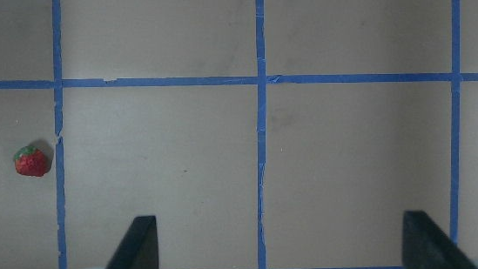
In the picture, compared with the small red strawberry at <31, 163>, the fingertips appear lower.
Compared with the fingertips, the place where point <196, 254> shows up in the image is lower.
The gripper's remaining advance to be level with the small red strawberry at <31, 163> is 29.6 centimetres.
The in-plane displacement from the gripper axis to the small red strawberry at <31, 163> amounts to 26.3 centimetres to the left and 7.2 centimetres down.
